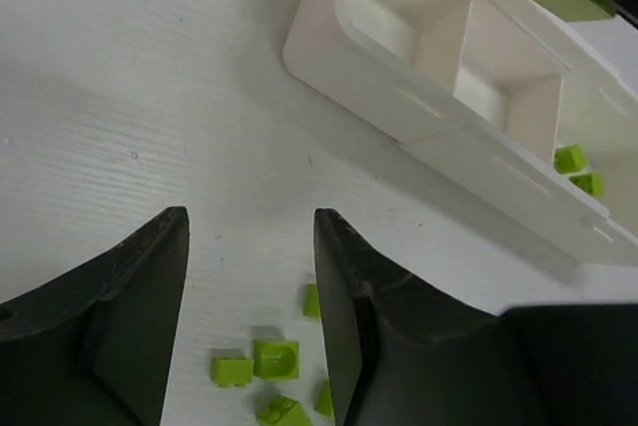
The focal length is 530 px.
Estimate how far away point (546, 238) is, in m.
0.352
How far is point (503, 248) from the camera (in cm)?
33.3
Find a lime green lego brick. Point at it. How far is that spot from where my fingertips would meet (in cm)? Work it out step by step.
Where the fingertips would meet: pixel (258, 219), depth ≈ 14.9 cm
Lime green lego brick: pixel (231, 371), depth ≈ 22.2 cm
Forward = object depth - fingertip depth = 22.2 - 14.9 = 7.3 cm
Right of the fingertips ≈ -1.4 cm
Down from the fingertips ≈ 7.2 cm
Distance = √(forward² + right² + down²) = √(7.3² + (-1.4)² + 7.2²) = 10.3 cm
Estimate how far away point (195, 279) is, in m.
0.228
